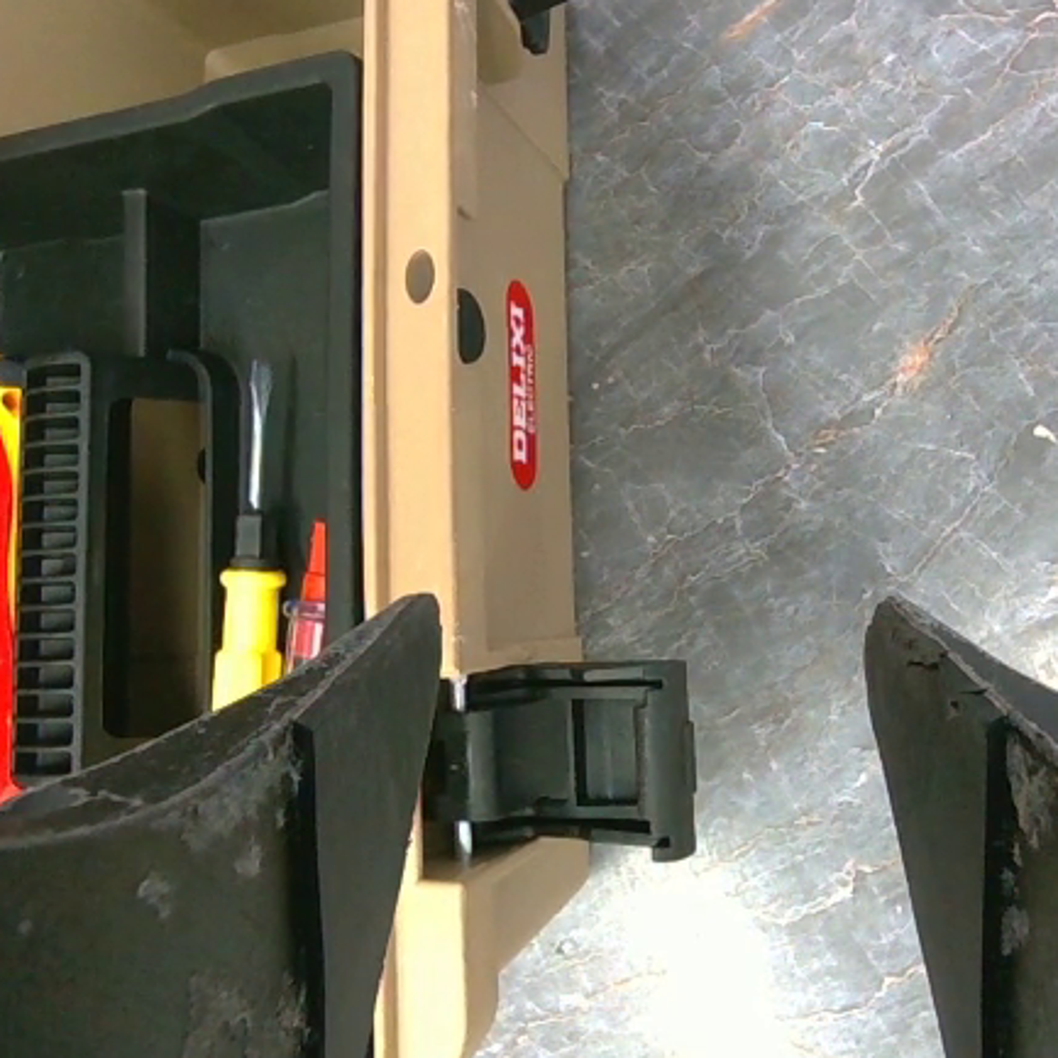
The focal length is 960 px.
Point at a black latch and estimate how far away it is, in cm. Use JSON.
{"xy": [550, 748], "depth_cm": 27.1}
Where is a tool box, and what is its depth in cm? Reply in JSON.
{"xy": [284, 155], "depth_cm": 29.1}
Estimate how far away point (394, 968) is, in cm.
23.5
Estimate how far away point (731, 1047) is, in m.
0.379
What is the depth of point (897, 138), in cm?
39.3
